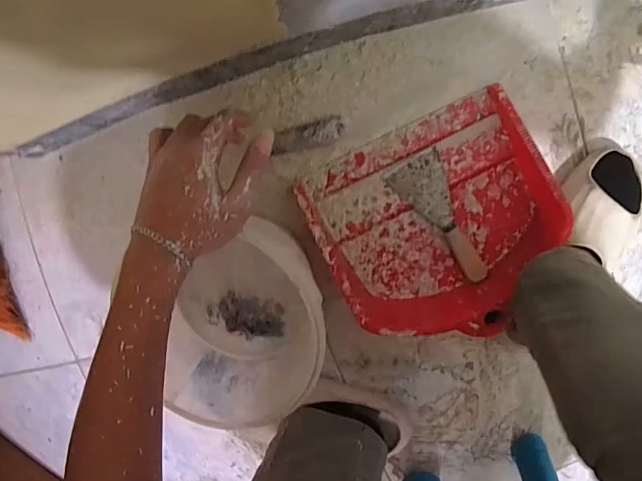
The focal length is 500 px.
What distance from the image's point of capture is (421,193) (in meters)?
0.578

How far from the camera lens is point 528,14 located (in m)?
0.528

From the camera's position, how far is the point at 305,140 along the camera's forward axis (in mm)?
564

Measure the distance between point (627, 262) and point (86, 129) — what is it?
0.733 metres

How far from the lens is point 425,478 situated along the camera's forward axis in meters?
0.666

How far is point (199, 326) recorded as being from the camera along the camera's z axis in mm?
590

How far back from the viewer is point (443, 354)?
630 mm

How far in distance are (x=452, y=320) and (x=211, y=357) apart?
28.6cm

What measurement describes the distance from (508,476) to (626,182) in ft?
1.549

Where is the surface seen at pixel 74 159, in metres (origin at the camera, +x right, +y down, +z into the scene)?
(-0.339, -0.092, 0.603)

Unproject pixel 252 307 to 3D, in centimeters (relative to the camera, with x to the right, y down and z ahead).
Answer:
(-8.2, 7.8, 57.8)

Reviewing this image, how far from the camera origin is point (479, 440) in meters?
0.652

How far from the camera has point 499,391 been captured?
0.636 meters

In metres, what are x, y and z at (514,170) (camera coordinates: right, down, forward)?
(0.237, -0.085, 0.570)

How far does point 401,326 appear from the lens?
1.760 ft
